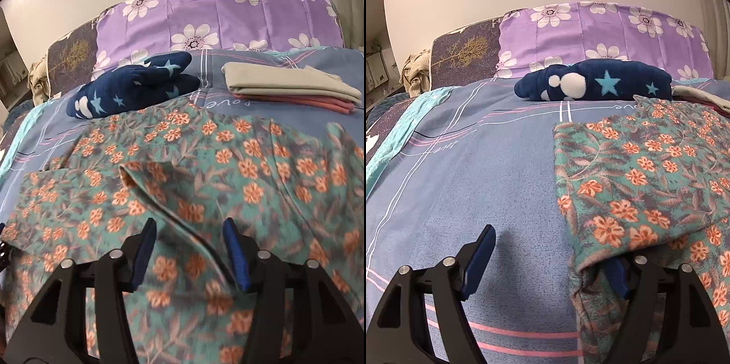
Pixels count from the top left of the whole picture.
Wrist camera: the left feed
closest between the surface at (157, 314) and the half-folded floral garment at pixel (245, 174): The surface at (157, 314).
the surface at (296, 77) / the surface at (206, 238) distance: 250 millimeters.
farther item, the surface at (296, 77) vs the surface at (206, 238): The surface at (296, 77).
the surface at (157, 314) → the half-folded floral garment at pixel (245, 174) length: 129 millimeters.
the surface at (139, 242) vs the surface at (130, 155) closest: The surface at (139, 242).
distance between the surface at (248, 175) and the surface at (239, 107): 111 millimeters.
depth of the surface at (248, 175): 134 millimeters.
